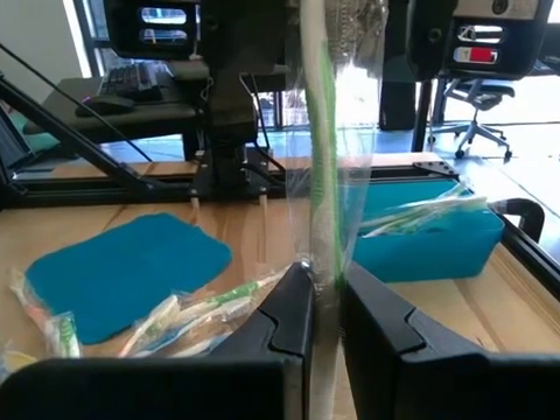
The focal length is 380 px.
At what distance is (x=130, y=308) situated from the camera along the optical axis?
1.289ft

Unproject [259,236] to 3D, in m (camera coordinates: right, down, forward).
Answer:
(-0.027, 0.035, 0.511)

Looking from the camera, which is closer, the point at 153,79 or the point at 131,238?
the point at 131,238

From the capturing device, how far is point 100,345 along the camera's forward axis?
35.2 centimetres

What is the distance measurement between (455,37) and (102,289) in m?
0.410

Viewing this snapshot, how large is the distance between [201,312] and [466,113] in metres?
3.534

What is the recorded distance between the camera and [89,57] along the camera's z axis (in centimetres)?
331.2

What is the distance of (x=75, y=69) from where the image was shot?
320.6cm

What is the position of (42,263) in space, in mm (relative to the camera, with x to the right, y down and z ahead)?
(-291, 65, 469)

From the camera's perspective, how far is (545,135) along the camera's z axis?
10.598 ft

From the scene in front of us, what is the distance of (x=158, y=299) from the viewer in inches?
15.92

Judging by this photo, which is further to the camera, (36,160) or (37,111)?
(36,160)

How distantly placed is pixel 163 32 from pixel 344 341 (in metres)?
0.152

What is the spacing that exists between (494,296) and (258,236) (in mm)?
288

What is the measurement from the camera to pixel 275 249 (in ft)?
1.588

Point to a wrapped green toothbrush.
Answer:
[319,152]

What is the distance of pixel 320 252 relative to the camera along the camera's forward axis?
0.094 metres

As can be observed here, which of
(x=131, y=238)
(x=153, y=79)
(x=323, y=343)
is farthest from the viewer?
(x=153, y=79)
